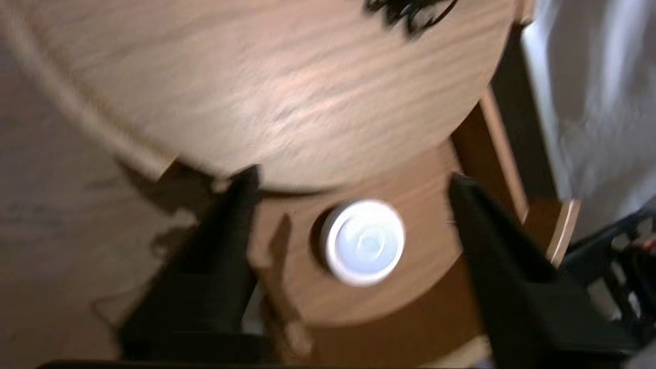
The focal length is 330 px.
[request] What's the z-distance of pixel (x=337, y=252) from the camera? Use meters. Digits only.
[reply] 0.300
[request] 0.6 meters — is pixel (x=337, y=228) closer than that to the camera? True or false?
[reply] True
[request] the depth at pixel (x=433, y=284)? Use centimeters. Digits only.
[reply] 38.3
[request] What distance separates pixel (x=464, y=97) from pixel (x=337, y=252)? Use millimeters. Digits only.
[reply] 168
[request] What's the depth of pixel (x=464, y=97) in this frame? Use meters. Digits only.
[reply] 0.266
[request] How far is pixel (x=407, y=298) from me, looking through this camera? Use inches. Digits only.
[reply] 14.8
